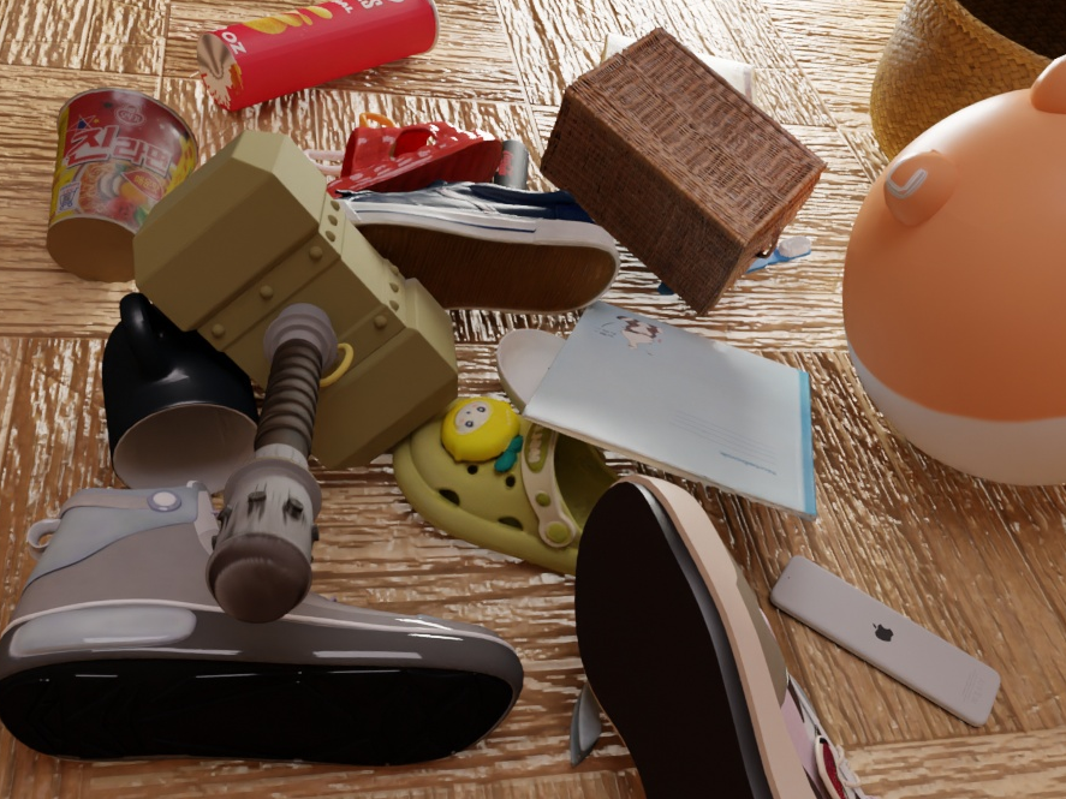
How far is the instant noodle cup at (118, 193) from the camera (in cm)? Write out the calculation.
Opposite edges: (121, 88), (121, 282)
Actual size ≈ 13.8 cm
Apparent size = 282 − 88 = 194 px
Focal length ≈ 1100 px
Distance = focal length × actual size ÷ apparent size = 1100 × 13.8 ÷ 194 = 78.2 cm
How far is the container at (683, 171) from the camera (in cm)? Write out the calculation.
Opposite edges: (578, 77), (772, 248)
Actual size ≈ 20.4 cm
Apparent size = √((772 − 578)² + (248 − 77)²) = 259 px
Distance = focal length × actual size ÷ apparent size = 1100 × 20.4 ÷ 259 = 86.6 cm
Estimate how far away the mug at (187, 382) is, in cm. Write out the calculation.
Opposite edges: (139, 293), (139, 488)
Actual size ≈ 11.5 cm
Apparent size = 488 − 293 = 195 px
Distance = focal length × actual size ÷ apparent size = 1100 × 11.5 ÷ 195 = 64.9 cm
